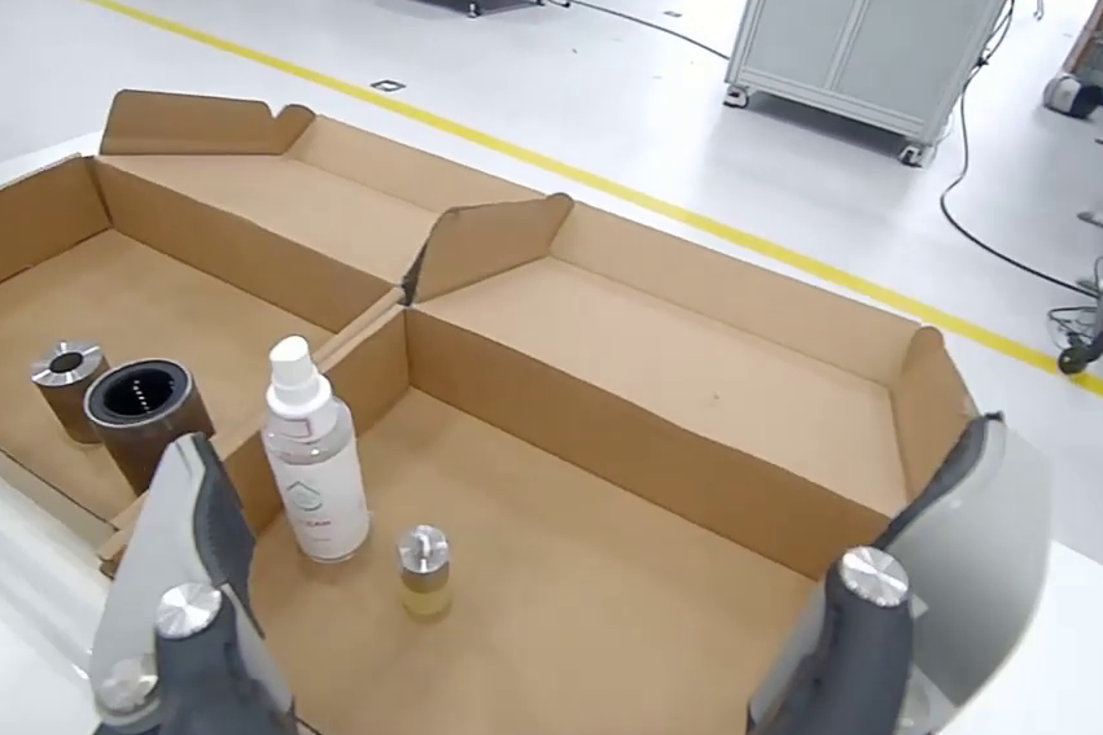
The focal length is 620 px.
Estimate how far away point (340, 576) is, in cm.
32.6
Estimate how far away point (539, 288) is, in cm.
46.4
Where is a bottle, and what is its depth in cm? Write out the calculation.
Position in the image: (313, 464)
Edge pixels: (269, 458), (355, 441)
Size in the image = sqrt((355 - 269)**2 + (458 - 441)**2) = 88 px
True size ~ 3.7 cm
Depth = focal length * true size / size in the image = 620 * 3.7 / 88 = 26.1 cm
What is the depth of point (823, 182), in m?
2.152
